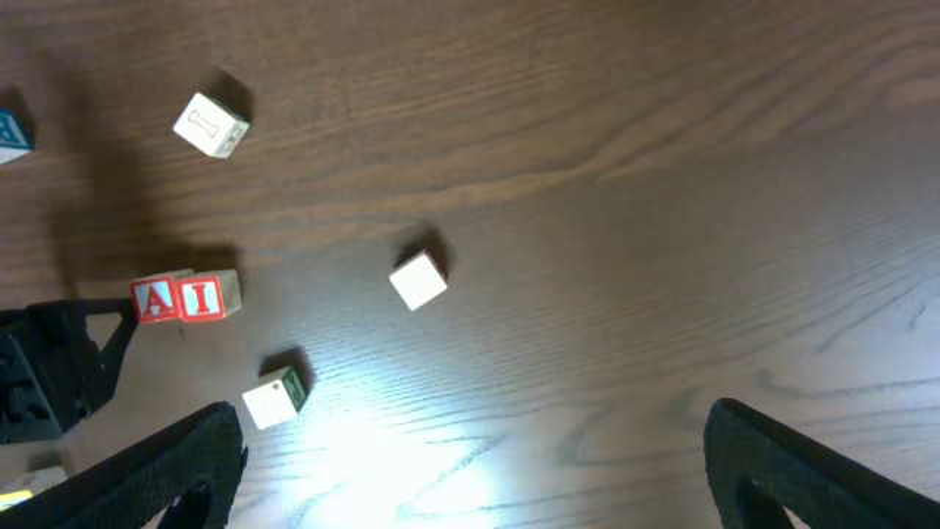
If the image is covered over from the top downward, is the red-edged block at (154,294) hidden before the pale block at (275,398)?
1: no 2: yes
2

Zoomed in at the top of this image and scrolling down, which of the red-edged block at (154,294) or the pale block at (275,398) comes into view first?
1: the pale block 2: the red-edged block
2

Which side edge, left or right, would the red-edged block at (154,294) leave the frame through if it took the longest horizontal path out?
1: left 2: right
2

